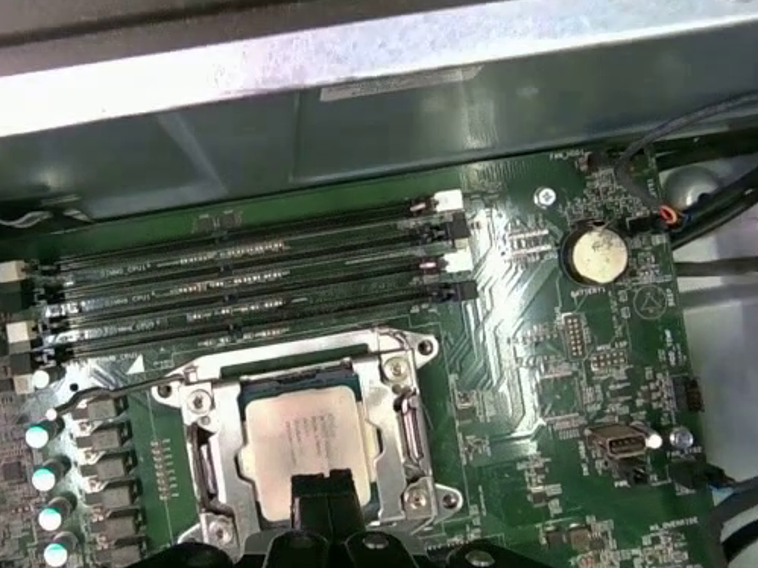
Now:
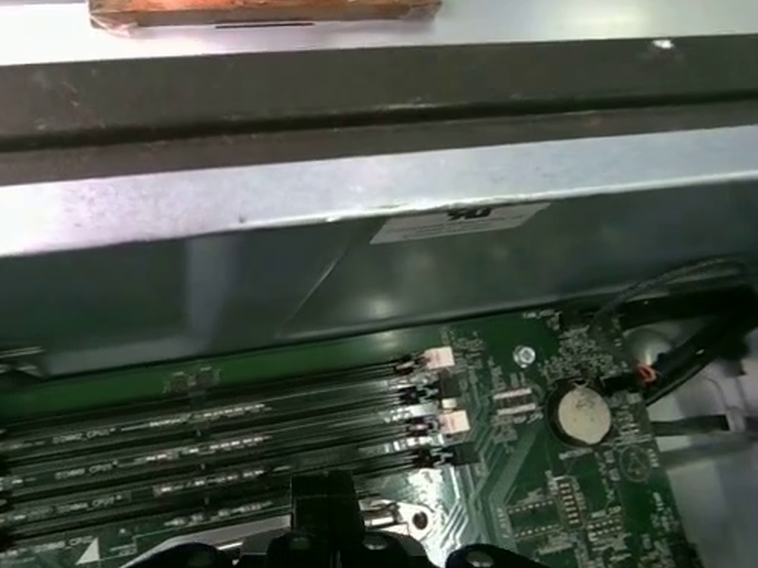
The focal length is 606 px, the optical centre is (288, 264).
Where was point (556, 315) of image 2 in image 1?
[585, 155]
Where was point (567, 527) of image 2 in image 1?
[569, 358]
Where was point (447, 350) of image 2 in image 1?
[456, 192]
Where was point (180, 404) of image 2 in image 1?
[205, 243]
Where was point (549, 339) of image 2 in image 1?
[574, 180]
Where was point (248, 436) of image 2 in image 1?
[268, 272]
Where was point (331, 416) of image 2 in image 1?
[345, 255]
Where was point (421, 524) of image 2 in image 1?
[427, 351]
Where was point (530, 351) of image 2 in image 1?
[551, 193]
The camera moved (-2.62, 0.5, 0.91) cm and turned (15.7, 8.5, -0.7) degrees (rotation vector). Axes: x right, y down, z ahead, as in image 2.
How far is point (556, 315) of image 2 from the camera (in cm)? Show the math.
In image 1: (585, 155)
Lens distortion: small
Without the rotation = (585, 155) rotated by (-15.7, -8.5, 0.7) degrees = (478, 327)
Disparity in x = 478 - 556 = -78 px
Pixels from centre = 478 - 288 = 190 px
Depth = (focal length · move right - pixels from centre · move ahead) / disparity = (606 · (-2.62) - 190 · 0.91) / (-78) = (-1587.72 - 172.9) / (-78) = -1760.62 / (-78) = 22.6 cm
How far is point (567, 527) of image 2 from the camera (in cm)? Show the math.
In image 1: (569, 358)
Lens distortion: small
Without the rotation = (569, 358) rotated by (-15.7, -8.5, 0.7) degrees = (482, 533)
Disparity in x = 482 - 567 = -85 px
Pixels from centre = 482 - 288 = 194 px
Depth = (focal length · move right - pixels from centre · move ahead) / disparity = (606 · (-2.62) - 194 · 0.91) / (-85) = (-1587.72 - 176.54) / (-85) = -1764.26 / (-85) = 20.8 cm
